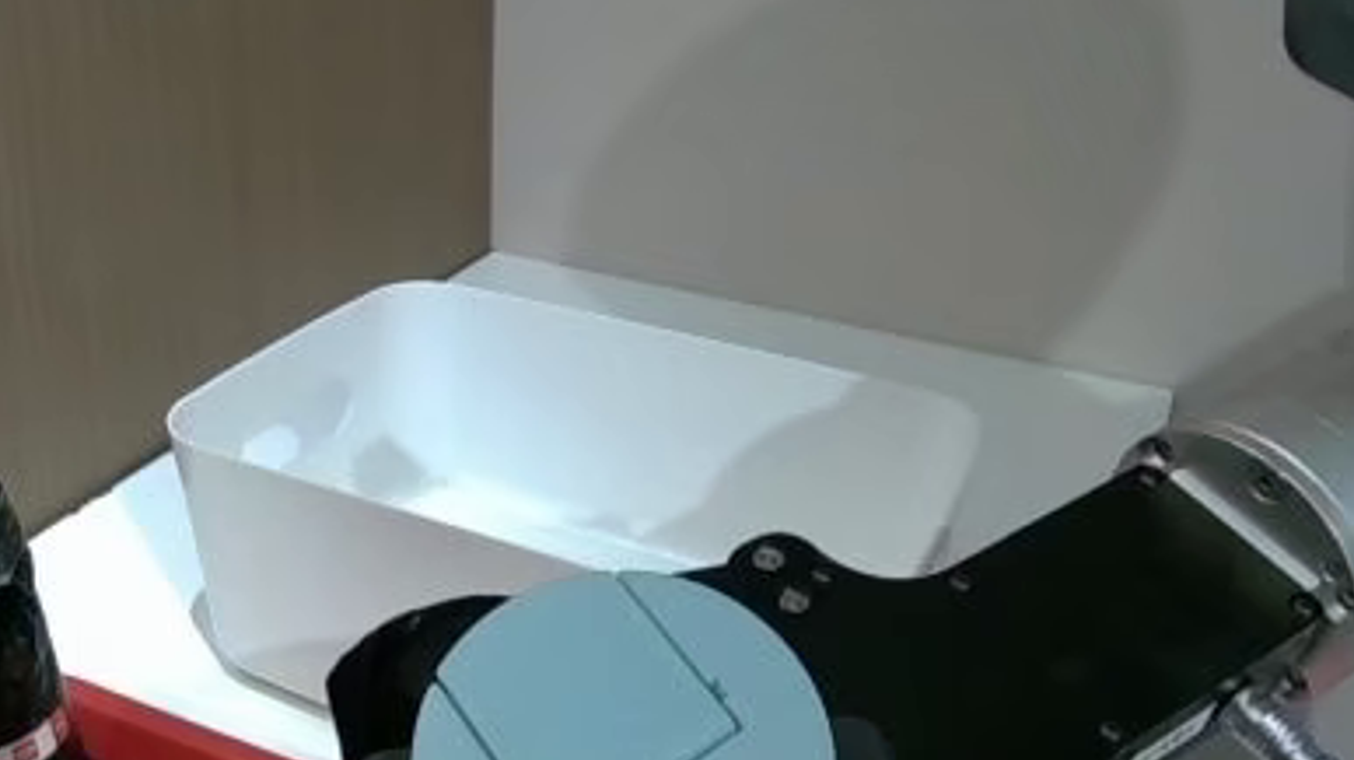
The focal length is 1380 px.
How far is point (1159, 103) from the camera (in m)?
0.813
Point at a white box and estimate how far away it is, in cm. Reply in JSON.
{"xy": [439, 443], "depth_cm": 70.9}
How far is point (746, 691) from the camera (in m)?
0.167
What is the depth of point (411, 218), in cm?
94.1
